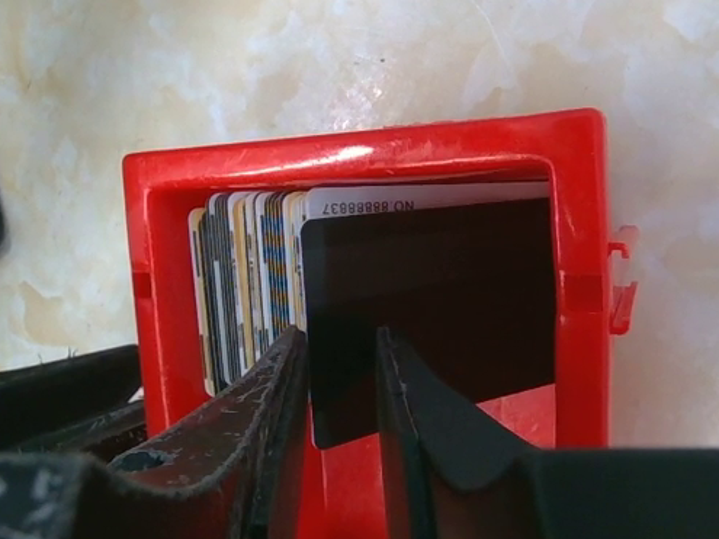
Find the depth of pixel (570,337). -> 12.4 centimetres
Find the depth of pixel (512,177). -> 14.3 centimetres
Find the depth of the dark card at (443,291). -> 15.0 centimetres
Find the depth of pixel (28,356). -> 31.3 centimetres
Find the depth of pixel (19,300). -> 30.9 centimetres
